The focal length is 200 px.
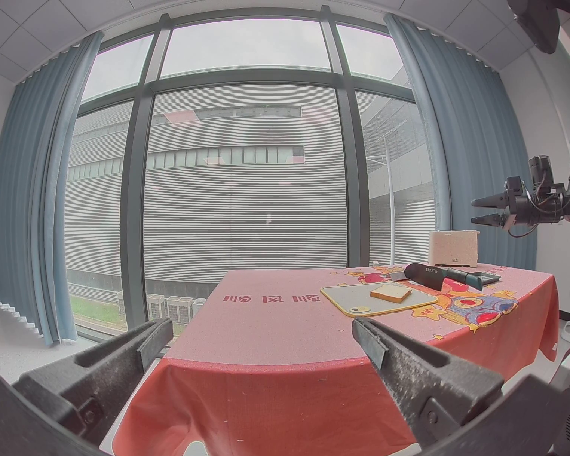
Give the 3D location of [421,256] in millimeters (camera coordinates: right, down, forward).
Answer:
(1013, 206, 1314)

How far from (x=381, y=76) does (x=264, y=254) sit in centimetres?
167.7

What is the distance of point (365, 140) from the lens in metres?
1.263

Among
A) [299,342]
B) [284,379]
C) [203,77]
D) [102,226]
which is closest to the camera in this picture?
[284,379]

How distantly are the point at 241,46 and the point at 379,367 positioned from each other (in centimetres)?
188.3

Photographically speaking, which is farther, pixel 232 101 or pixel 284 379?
pixel 232 101

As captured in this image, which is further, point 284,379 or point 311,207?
point 311,207

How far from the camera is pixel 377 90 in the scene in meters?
1.275

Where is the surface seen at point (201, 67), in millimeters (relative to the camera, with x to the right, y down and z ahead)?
(-594, -1229, 1137)

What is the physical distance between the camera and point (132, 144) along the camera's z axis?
0.940m

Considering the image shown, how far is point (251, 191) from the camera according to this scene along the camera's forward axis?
1194mm

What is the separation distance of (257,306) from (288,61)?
1.653m

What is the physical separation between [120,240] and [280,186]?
3.445 feet

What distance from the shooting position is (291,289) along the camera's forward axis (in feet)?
1.758

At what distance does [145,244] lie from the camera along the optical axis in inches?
43.68

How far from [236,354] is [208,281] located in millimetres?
1027

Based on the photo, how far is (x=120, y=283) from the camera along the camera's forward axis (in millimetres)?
1034

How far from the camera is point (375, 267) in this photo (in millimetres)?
813

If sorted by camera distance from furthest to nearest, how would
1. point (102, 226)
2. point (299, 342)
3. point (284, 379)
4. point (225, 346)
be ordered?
point (102, 226) > point (299, 342) > point (225, 346) > point (284, 379)

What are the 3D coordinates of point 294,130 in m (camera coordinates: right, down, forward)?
(0.076, -0.645, 1.229)

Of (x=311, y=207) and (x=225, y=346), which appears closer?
(x=225, y=346)

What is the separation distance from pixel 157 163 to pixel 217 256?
76.2cm

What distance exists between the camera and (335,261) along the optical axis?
1.257 metres
